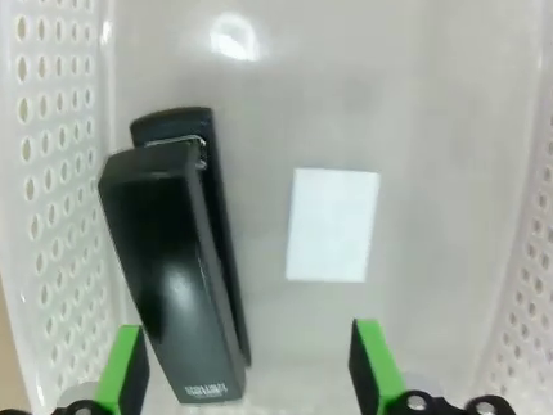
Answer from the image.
the pale square label width estimate = 0.036 m
